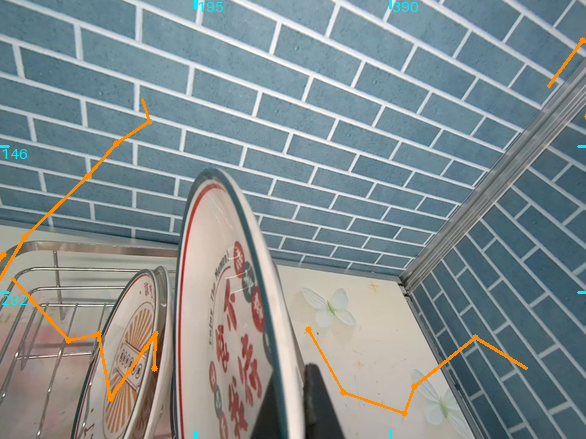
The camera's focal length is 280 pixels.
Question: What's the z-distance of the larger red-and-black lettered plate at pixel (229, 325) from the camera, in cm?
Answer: Around 15.2 centimetres

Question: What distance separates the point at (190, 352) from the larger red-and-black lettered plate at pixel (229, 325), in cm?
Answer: Around 7.4 centimetres

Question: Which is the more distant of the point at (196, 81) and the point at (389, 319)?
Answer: The point at (389, 319)

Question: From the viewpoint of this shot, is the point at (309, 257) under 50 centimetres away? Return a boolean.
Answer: False

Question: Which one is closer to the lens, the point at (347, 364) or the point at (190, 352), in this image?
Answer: The point at (190, 352)

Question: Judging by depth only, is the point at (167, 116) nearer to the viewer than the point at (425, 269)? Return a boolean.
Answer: True

